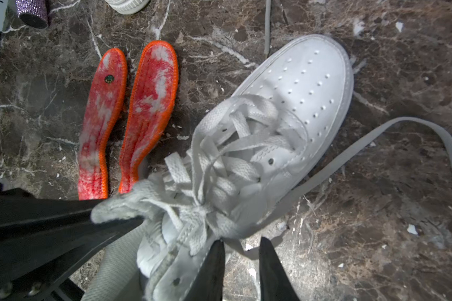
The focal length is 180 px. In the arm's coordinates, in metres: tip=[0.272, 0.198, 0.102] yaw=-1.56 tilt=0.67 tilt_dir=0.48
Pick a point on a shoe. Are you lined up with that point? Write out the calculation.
Shoe: at (303, 93)
Going straight down, the gripper lands at: (239, 248)
Gap right in the image ≈ 0.035 m
Gap up in the image ≈ 0.092 m
Image right, in the arm's axes = (cos(yaw), sin(yaw)) = (cos(-1.56), sin(-1.56)) = (0.011, -1.000)
Image up, in the arm's axes = (-sin(yaw), cos(yaw)) = (1.000, 0.011)
Move = gap right * image right + gap up * image up = 0.035 * (0.011, -1.000) + 0.092 * (1.000, 0.011) = (0.092, -0.034) m
Goal = tip + move = (0.272, 0.198) + (0.092, -0.034) = (0.364, 0.164) m
Length of the move = sqrt(0.092^2 + (-0.034)^2) = 0.098 m
Lined up (within 0.02 m)? 0.098 >= 0.02, so no
